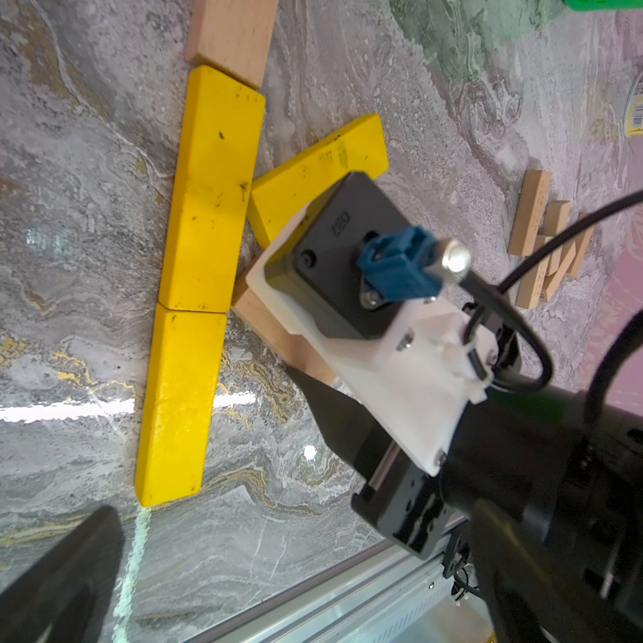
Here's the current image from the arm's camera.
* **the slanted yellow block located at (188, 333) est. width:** 3.1 cm
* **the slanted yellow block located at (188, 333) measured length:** 8.9 cm
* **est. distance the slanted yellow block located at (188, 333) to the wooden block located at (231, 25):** 11.6 cm
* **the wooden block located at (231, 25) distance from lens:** 13.8 cm
